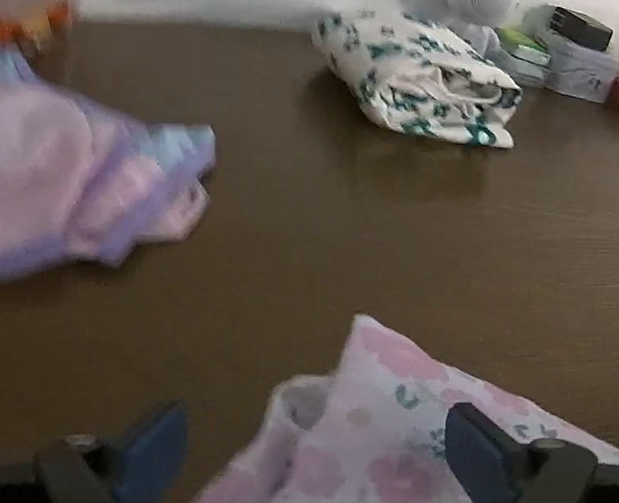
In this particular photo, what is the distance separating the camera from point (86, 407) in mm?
210

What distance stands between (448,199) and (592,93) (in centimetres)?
42.2

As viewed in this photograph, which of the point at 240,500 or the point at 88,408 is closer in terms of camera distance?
the point at 240,500

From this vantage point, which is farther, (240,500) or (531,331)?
(531,331)

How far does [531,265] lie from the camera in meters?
0.347

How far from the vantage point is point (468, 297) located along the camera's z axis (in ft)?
1.015

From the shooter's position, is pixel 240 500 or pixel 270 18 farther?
pixel 270 18

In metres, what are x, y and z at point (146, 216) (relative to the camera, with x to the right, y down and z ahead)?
(-0.081, -0.018, 0.291)

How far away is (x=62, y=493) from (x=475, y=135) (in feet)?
1.440

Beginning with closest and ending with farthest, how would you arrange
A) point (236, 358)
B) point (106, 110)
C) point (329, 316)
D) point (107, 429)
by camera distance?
point (107, 429), point (236, 358), point (329, 316), point (106, 110)

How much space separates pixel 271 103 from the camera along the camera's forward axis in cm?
45.3

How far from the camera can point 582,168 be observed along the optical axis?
490mm

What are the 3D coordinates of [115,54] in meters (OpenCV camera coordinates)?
(-0.170, -0.174, 0.485)

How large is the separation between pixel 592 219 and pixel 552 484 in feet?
1.249

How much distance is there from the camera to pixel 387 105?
44.2 cm

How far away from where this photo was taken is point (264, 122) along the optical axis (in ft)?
1.391

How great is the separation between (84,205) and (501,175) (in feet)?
1.001

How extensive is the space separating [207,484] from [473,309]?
0.169m

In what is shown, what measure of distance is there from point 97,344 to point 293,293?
3.78 inches

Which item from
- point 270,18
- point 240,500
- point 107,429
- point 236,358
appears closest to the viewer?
point 240,500

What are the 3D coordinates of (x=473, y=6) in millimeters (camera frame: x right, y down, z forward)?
(177, -268, 595)

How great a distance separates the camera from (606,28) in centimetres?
65.7

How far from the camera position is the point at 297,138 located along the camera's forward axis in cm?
41.3
